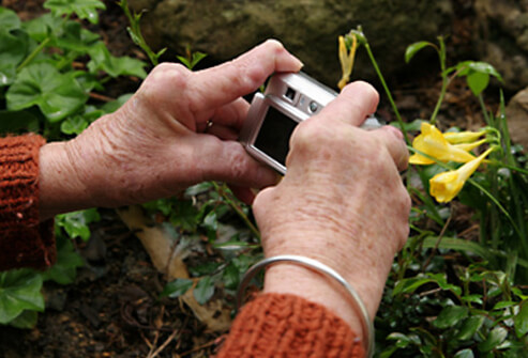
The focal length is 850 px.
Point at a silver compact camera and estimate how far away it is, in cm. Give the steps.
Position in the image: (284, 115)
Endpoints: (245, 148), (323, 84)
Apparent span = sqrt((323 - 245)**2 + (148 - 84)**2) = 101 px
True span ~ 5.8 cm
Distance = focal length * true span / apparent span = 850 * 5.8 / 101 = 48.8 cm
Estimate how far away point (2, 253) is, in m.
0.530
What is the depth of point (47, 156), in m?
0.516
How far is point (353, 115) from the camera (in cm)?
44.1
